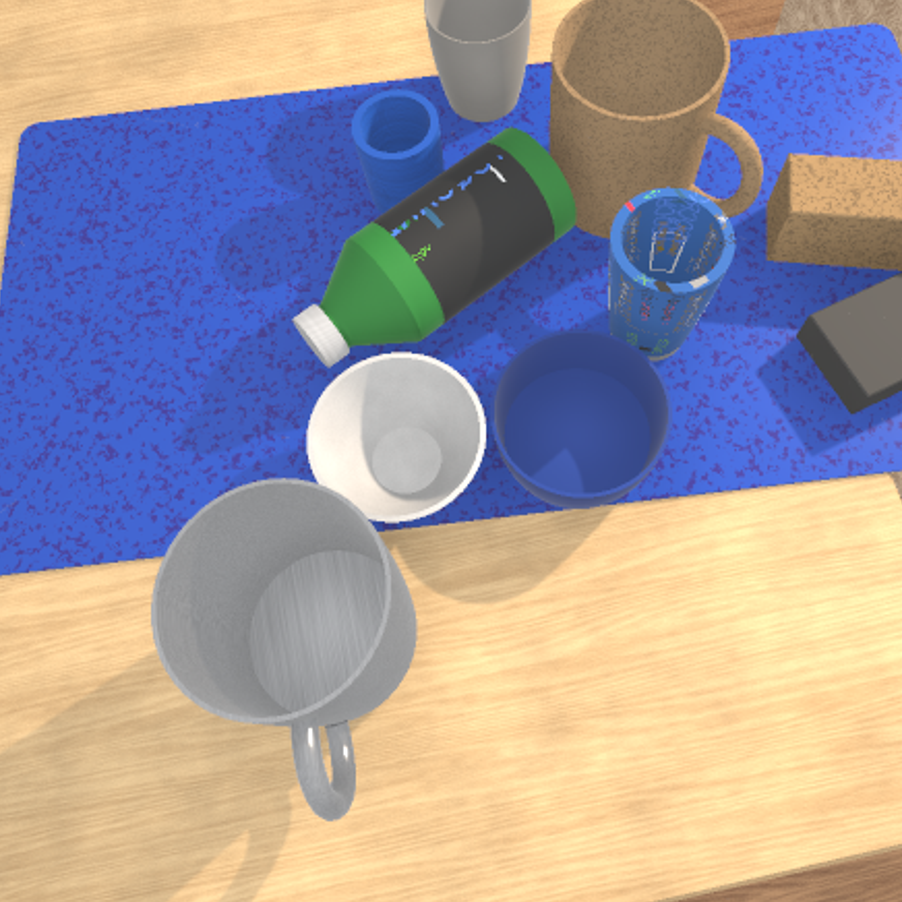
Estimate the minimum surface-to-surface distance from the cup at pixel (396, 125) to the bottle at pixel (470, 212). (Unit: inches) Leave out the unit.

0.3

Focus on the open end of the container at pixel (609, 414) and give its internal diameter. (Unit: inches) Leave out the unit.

3.2

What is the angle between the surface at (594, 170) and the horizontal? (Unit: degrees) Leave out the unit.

90

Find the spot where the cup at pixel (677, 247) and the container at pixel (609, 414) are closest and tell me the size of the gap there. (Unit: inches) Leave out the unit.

0.3

